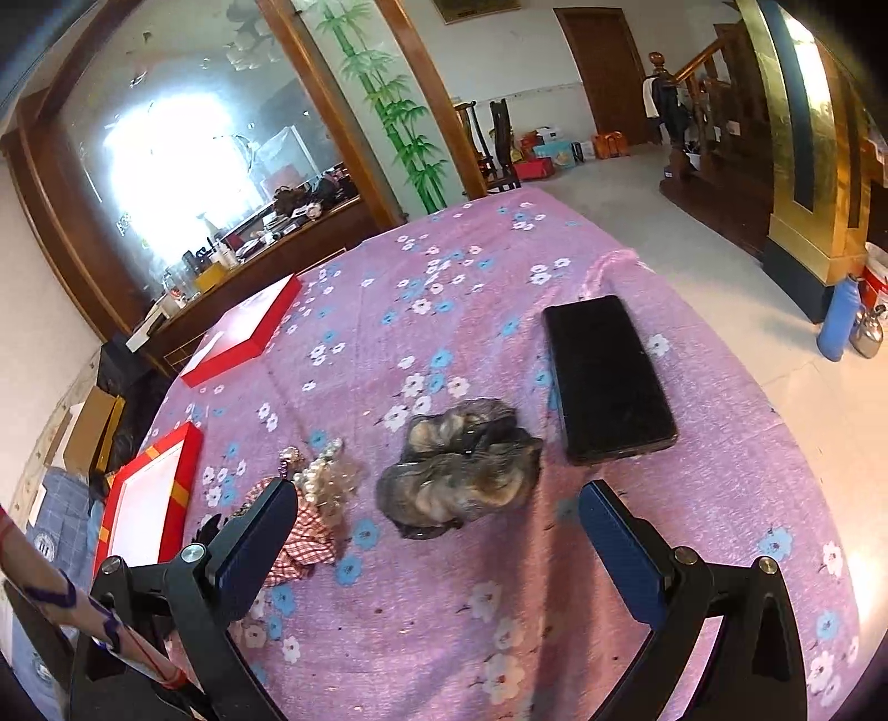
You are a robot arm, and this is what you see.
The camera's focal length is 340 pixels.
(1) The grey-brown scrunchie is the destination. Which way should the black phone be pushed: left or right?
Solution: Left
(2) Is the grey-brown scrunchie more than 4 cm in width? Return a boolean.
Solution: True
